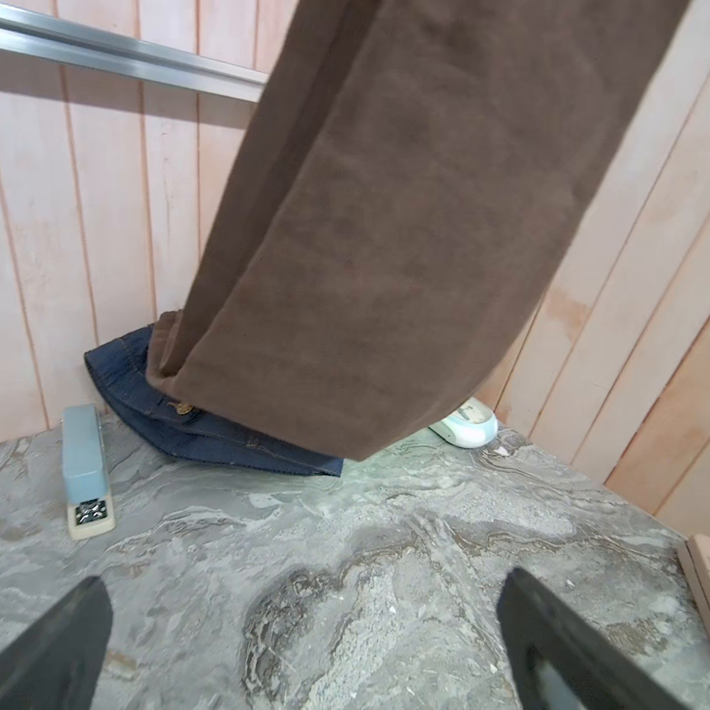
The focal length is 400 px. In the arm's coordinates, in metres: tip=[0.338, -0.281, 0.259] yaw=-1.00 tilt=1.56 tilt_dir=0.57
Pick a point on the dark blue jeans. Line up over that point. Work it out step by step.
Dark blue jeans: at (216, 436)
Where the gripper would land: below the picture
Gap right in the picture ~ -0.063 m
Gap up in the picture ~ 0.257 m
Picture right, in the arm's axes = (cos(yaw), sin(yaw)) = (cos(-1.00), sin(-1.00)) = (0.540, -0.841)
Picture up, in the arm's axes = (-sin(yaw), cos(yaw)) = (0.841, 0.540)
Move = gap right * picture right + gap up * picture up = -0.063 * (0.540, -0.841) + 0.257 * (0.841, 0.540) = (0.182, 0.192) m
Target = tip + move = (0.338, -0.281) + (0.182, 0.192) = (0.520, -0.089) m
Distance to move = sqrt(0.182**2 + 0.192**2) = 0.265 m
Lined up before the move (within 0.02 m)? 0.265 >= 0.02, so no
